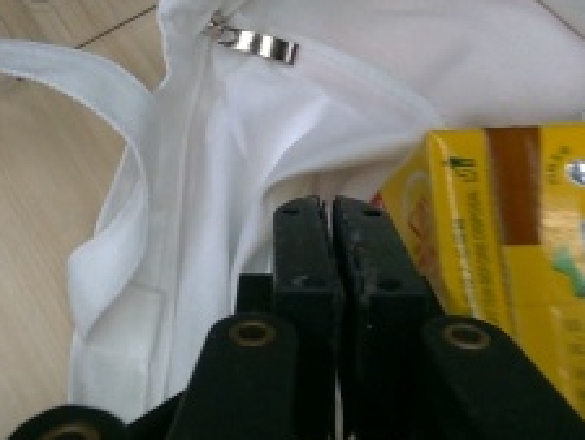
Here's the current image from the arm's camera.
When the white fabric at pixel <240, 173> and the yellow carton at pixel <549, 266> are compared by camera distance, the farther is the white fabric.
Seen from the camera, the spot at <6, 97> lies at a depth of 213 mm.
The spot at <68, 188> appears at a camera distance of 208 mm.
Measured from the camera, the closer of the spot at <159, 50> and the spot at <529, 287> is the spot at <529, 287>.
Along the camera's viewing axis, the spot at <16, 95> is 214 mm out.
Relative to the camera, the spot at <344, 24> sits at a depth of 209 mm.
Judging by eye, the spot at <178, 147> is 204 mm from the camera.
